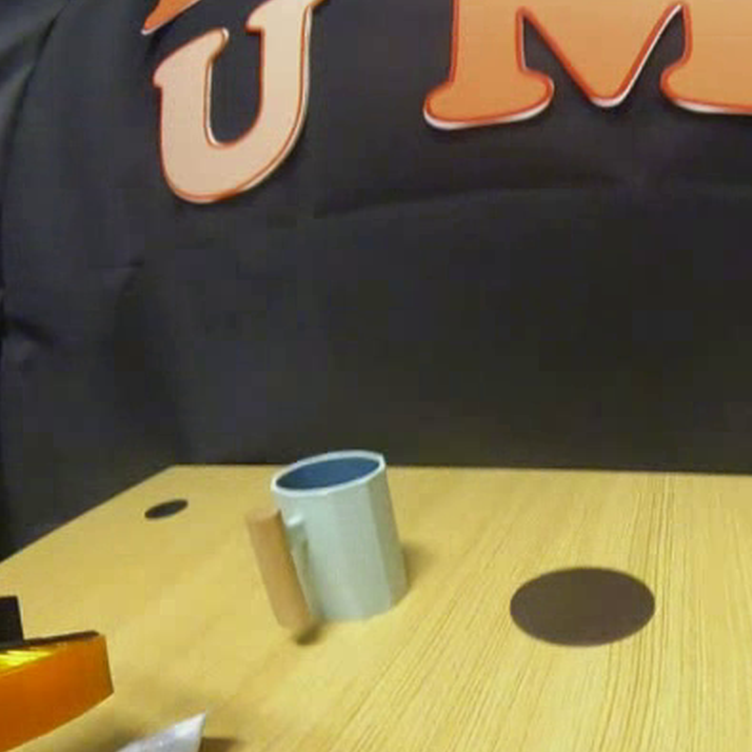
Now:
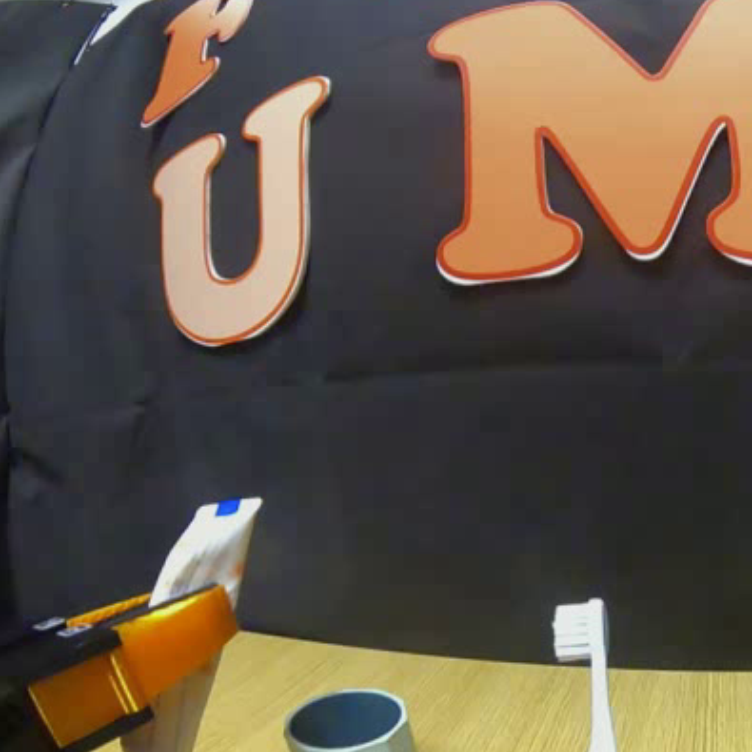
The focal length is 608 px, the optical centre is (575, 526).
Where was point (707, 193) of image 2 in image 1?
[662, 56]
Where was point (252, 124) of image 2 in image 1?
[255, 19]
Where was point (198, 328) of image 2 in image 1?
[194, 188]
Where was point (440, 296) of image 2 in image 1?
[425, 138]
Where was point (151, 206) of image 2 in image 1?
[150, 96]
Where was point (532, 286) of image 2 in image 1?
[508, 128]
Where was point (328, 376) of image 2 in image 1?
[318, 216]
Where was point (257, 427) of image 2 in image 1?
[246, 269]
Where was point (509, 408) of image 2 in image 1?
[483, 232]
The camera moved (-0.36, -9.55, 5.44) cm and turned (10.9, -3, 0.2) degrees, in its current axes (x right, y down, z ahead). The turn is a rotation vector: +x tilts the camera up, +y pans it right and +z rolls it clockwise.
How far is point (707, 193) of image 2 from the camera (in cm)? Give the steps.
In image 1: (662, 56)
Lens distortion: too large to triangulate
Depth ≈ 37.9 cm
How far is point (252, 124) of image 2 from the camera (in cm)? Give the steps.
In image 1: (255, 19)
Lens distortion: too large to triangulate
Depth ≈ 43.5 cm
